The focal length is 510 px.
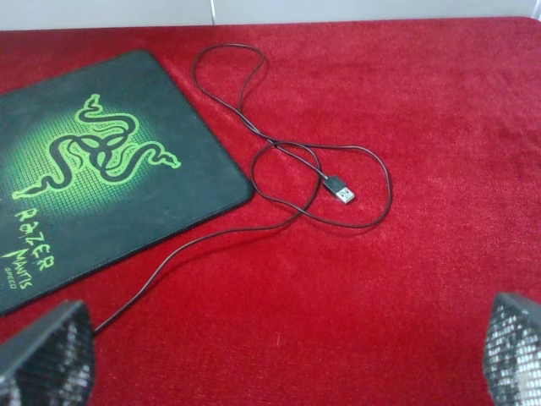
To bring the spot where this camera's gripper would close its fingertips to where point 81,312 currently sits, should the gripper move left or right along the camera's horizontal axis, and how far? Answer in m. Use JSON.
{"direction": "left", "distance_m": 0.046}

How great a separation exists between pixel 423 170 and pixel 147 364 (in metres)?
0.294

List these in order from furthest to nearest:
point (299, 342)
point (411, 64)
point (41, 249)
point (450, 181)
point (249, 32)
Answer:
point (249, 32) > point (411, 64) > point (450, 181) > point (41, 249) > point (299, 342)

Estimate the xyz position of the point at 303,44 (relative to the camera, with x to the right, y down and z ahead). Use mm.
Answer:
(42, -195, 616)

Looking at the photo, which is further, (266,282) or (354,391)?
(266,282)

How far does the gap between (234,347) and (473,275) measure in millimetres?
194

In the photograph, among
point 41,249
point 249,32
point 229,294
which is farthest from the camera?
point 249,32

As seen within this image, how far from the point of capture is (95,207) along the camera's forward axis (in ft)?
1.519

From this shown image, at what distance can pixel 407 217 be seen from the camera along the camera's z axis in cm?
44.2

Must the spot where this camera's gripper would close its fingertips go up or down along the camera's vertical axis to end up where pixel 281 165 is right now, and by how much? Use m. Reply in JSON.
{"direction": "up", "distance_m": 0.070}

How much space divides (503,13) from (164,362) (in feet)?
1.880

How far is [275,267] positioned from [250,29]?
0.356 metres

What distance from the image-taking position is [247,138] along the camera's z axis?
516mm

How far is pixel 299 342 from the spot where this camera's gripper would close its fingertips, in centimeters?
26.5

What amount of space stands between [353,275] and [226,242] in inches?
4.37

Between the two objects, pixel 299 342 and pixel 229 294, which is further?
pixel 229 294

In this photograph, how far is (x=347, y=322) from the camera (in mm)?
383

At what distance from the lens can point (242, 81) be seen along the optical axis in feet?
1.892

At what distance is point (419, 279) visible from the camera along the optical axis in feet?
1.320

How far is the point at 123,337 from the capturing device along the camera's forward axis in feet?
1.264

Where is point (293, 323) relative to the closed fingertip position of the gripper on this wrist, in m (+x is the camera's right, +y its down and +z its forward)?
(0.014, 0.058, 0.265)

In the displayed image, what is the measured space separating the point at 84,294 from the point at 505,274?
1.091 ft

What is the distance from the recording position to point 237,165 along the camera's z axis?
0.490 metres

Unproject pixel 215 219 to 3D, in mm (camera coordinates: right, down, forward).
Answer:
(-47, 12, 453)

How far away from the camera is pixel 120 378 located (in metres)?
0.366

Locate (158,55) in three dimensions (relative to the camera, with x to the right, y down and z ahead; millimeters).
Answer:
(-133, -181, 616)

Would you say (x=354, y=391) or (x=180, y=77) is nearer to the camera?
(x=354, y=391)
